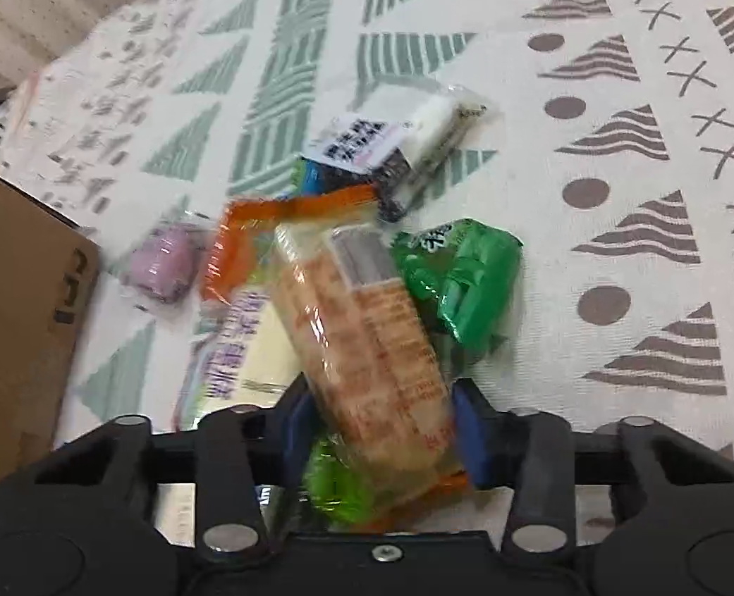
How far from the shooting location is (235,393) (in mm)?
180

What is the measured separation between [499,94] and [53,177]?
0.46 meters

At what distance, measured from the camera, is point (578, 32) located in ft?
0.71

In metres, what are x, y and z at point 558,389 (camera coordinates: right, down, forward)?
(0.061, 0.030, 0.159)

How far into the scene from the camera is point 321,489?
0.13 meters

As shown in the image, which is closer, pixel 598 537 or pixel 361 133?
pixel 598 537

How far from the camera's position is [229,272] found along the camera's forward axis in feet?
0.79

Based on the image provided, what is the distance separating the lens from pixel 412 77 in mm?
248

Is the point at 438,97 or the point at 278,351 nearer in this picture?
the point at 278,351

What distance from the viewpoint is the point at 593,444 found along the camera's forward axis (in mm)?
88

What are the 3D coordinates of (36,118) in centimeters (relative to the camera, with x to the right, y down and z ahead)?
(-48.1, -24.9, 61.7)

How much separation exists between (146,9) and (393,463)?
0.65 metres

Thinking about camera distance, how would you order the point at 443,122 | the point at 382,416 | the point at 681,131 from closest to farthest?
1. the point at 382,416
2. the point at 681,131
3. the point at 443,122

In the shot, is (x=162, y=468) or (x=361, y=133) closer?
(x=162, y=468)

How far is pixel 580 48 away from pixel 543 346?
0.14 m

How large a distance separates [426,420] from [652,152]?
136 millimetres

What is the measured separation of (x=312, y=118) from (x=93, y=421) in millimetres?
215

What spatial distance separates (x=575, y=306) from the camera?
0.17 m

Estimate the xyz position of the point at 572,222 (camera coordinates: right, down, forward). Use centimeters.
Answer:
(7.5, -2.7, 18.1)

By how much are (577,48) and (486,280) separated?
0.440 feet

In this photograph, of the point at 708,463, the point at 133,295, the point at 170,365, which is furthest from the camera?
the point at 133,295

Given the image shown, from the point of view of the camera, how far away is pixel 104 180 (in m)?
0.38

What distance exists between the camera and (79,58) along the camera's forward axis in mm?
618
